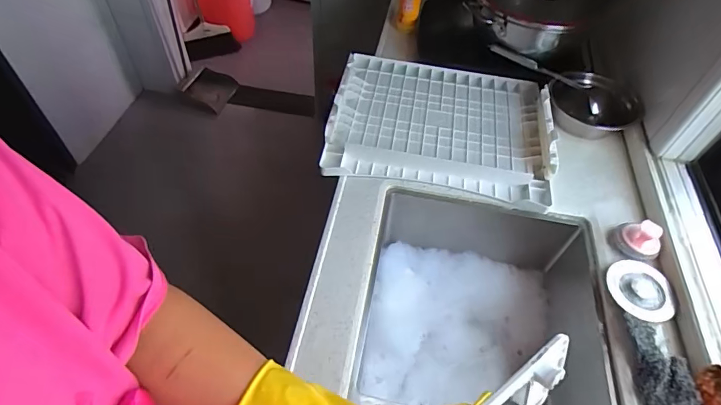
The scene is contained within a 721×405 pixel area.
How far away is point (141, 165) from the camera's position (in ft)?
7.19

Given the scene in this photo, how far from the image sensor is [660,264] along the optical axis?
703mm

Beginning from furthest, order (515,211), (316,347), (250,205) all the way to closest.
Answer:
(250,205)
(515,211)
(316,347)

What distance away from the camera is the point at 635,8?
87.1 cm

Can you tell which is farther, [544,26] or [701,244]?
[544,26]

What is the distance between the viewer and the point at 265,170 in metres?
2.27

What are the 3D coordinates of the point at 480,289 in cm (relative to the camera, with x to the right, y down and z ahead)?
(24.7, 18.0, 88.4)

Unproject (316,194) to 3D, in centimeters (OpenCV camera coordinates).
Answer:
(-24.1, -4.6, 237.6)

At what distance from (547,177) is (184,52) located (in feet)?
5.93

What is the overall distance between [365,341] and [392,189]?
294 mm

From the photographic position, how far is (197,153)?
7.170ft

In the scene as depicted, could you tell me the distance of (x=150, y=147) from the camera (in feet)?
6.97

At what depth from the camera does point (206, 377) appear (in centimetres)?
32.6

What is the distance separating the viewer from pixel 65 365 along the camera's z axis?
0.26m

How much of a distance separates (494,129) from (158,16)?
1511mm

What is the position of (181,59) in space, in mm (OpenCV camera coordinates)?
(-801, -643, 1923)

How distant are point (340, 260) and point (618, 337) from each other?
43.9cm

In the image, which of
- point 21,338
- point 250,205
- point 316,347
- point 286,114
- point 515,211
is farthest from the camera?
point 250,205

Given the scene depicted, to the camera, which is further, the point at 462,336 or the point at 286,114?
the point at 286,114

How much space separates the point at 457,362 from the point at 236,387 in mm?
577

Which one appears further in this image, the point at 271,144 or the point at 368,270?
the point at 271,144

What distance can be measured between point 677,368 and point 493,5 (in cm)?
76.0

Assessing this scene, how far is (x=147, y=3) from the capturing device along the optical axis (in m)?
1.70
